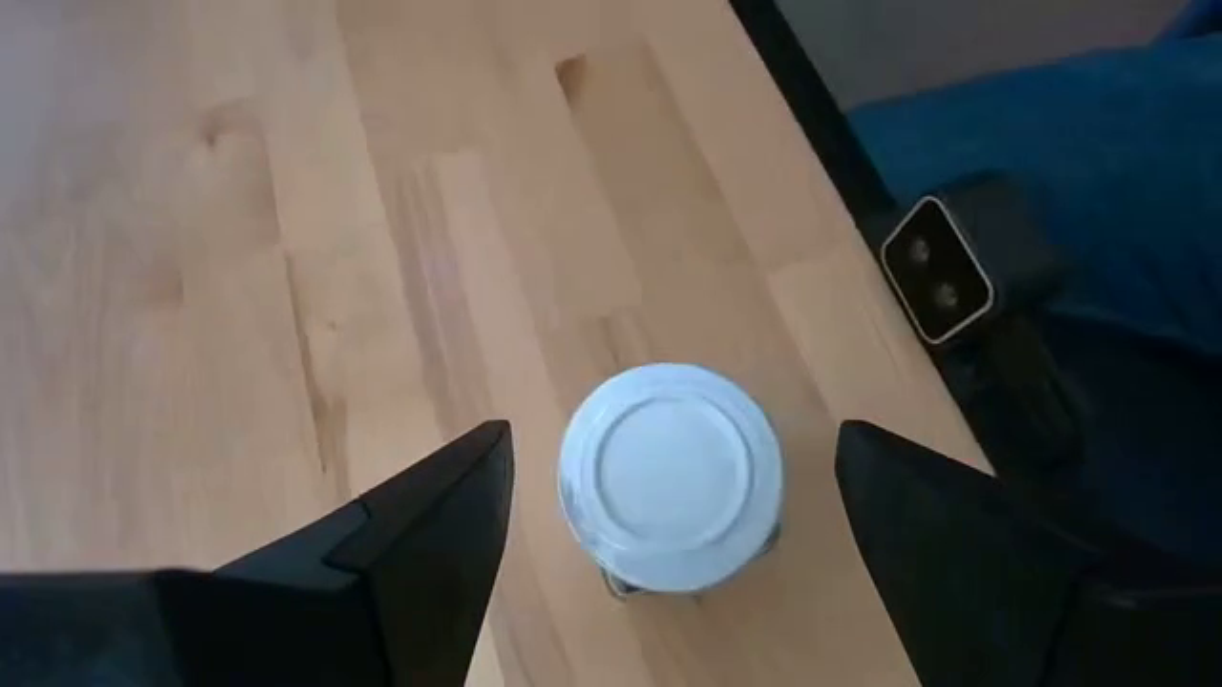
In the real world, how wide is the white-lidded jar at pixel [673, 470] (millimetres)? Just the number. 42
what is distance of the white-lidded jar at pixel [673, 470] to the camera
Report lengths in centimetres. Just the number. 11.6
